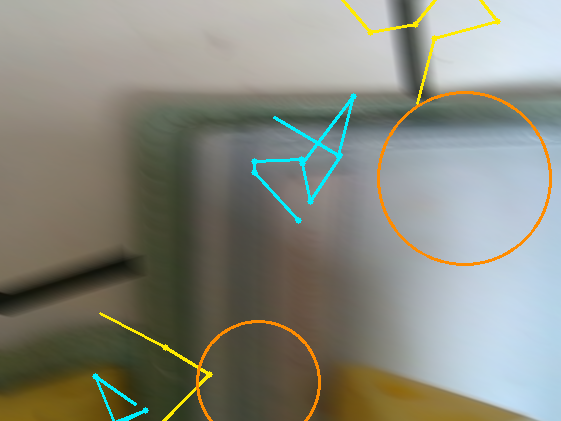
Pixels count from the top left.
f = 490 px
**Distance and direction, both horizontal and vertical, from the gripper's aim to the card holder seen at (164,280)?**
left: 1.1 centimetres; up: 2.3 centimetres

